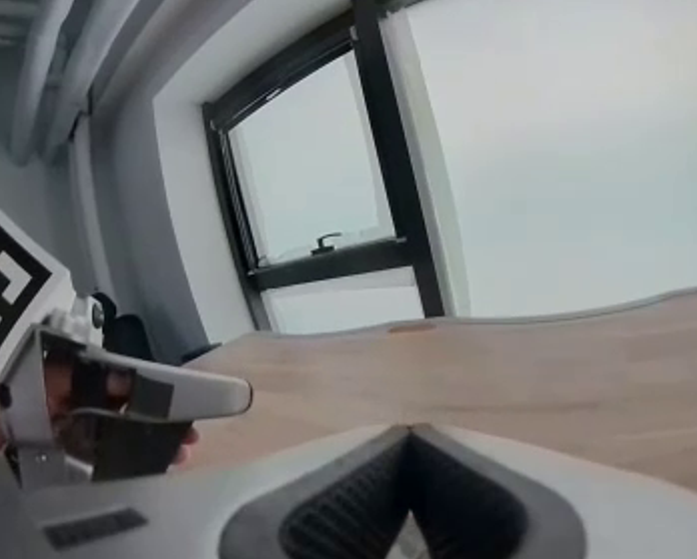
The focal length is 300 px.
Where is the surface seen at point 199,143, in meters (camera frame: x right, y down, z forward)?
(-0.721, -0.632, 1.328)

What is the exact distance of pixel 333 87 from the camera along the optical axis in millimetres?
1036

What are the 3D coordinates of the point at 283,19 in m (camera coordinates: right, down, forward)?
(-0.265, -0.906, 0.876)

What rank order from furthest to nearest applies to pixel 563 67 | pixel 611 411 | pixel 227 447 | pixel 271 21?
1. pixel 271 21
2. pixel 563 67
3. pixel 227 447
4. pixel 611 411

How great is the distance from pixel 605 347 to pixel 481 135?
73.9 centimetres

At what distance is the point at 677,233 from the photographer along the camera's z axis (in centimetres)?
55.7

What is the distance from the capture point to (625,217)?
64.1cm

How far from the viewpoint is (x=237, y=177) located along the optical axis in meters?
1.40

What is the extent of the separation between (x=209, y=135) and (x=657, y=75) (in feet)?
5.81

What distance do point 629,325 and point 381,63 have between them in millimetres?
975

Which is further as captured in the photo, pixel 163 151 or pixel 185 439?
pixel 163 151

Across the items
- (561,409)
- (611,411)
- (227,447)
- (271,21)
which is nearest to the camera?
(611,411)

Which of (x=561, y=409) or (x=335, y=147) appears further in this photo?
(x=335, y=147)

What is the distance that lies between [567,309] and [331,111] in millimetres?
1102

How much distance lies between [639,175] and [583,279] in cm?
36.1

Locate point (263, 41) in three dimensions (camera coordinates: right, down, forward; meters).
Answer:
(-0.359, -0.900, 0.983)

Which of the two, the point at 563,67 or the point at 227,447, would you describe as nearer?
the point at 227,447

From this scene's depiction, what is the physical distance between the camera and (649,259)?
62.4cm

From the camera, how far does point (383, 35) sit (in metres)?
0.82

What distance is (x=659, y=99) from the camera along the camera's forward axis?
1.617 ft

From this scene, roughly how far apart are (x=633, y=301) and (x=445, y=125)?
75.2 centimetres

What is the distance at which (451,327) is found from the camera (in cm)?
62.7

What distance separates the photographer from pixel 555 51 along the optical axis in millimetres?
625
